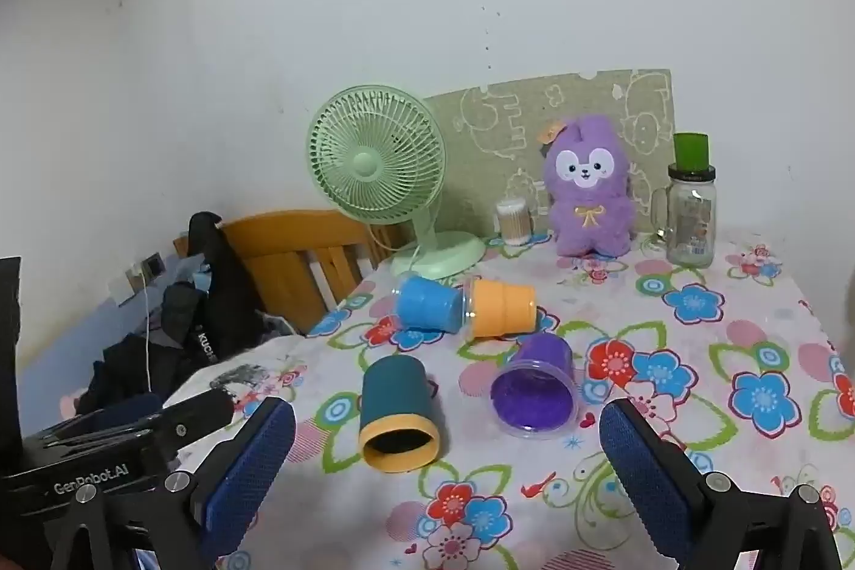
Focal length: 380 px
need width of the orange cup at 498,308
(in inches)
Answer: approximately 3.0 inches
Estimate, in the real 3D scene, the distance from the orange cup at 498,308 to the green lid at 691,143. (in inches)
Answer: approximately 13.4 inches
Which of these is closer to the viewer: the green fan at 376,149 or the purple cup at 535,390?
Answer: the purple cup
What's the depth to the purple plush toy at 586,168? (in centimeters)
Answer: approximately 51.4 centimeters
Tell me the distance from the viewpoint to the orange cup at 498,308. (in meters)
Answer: approximately 0.403 meters
